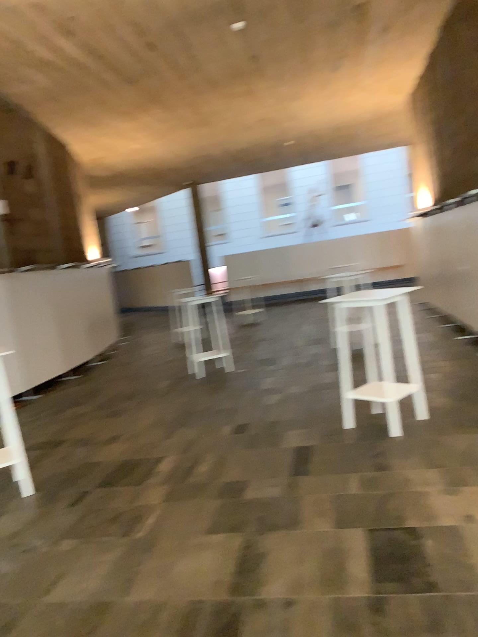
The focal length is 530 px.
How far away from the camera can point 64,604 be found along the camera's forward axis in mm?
2697

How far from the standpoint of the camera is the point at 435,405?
494cm

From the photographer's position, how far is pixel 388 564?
2621mm

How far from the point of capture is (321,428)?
15.7 feet

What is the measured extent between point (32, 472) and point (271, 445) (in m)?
2.14

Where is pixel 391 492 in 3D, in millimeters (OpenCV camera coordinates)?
(981, 1162, 3371)

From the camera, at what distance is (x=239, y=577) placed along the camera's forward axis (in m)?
2.70

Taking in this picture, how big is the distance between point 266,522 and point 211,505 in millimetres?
488

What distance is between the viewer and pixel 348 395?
4793 mm

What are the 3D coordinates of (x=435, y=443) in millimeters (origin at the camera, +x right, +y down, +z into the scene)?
(1534, 1020, 4078)

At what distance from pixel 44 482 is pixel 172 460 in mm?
1061

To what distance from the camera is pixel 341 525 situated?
3066 mm

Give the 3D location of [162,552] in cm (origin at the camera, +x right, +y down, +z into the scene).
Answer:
(-44, 140, 305)

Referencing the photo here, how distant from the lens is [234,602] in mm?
2520

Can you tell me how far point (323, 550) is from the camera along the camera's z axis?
284cm
